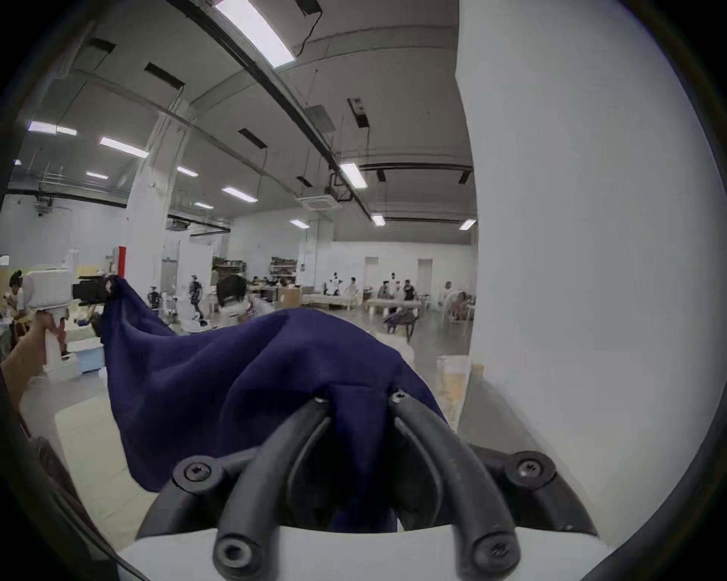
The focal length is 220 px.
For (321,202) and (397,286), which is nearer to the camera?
(321,202)

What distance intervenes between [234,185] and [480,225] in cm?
1001.1

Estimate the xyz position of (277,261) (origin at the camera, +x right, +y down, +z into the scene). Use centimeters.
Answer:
(-432.3, -146.7, 1024.8)

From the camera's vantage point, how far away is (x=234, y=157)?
13.449 ft

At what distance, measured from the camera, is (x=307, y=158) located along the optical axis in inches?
250.66

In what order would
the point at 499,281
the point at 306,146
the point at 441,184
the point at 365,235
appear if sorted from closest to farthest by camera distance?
the point at 499,281 < the point at 306,146 < the point at 441,184 < the point at 365,235

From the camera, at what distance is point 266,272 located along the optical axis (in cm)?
1036.3

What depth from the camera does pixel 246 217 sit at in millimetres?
10504

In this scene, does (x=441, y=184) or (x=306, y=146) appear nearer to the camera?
(x=306, y=146)

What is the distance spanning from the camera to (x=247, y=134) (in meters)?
4.648

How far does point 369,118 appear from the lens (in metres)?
4.389

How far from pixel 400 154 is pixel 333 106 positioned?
279.3 centimetres

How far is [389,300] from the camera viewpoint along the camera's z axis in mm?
8182

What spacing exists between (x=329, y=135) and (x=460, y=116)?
3647 millimetres

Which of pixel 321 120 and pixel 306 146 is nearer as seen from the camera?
pixel 321 120

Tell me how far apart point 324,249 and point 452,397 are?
890.3 cm

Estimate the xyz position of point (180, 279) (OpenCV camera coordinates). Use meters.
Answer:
(-4.339, -0.277, 3.887)

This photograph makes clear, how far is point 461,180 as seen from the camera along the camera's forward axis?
7244mm

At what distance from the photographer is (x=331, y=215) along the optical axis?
976.7 centimetres

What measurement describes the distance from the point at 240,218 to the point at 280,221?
9.256 ft

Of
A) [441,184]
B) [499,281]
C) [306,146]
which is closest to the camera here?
[499,281]

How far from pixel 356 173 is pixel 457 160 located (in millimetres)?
4095

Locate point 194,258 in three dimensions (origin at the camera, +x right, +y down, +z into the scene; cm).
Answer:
(-428.7, -82.7, 435.0)
